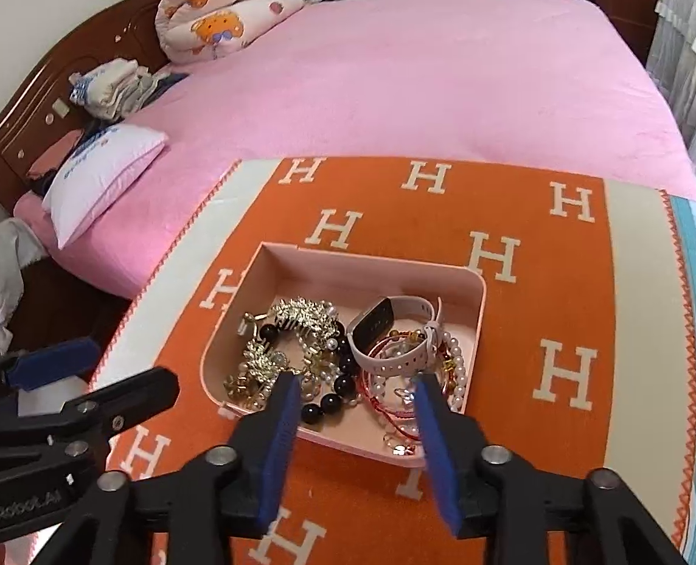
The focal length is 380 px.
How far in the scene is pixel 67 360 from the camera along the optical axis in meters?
0.16

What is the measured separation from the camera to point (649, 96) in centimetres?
57.0

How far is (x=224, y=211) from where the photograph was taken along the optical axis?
41.9 cm

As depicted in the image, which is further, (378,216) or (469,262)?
(378,216)

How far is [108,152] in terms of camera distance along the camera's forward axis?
2.541 ft

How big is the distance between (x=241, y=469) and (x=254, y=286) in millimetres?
225

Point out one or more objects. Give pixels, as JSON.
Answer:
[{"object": "black bead bracelet", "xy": [325, 402]}]

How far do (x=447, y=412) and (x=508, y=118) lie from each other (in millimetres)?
667

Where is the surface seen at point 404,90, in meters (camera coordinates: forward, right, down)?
(0.748, 0.123, -0.429)

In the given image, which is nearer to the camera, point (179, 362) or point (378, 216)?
point (179, 362)

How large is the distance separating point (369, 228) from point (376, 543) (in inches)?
10.24

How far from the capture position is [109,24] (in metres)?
1.19

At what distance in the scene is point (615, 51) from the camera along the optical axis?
2.362 feet

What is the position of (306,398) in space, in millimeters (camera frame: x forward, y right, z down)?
(254, -29, 81)

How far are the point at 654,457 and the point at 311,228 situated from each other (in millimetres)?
352

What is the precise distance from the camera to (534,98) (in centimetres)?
62.8

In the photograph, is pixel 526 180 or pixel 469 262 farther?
pixel 526 180

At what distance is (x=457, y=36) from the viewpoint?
916mm
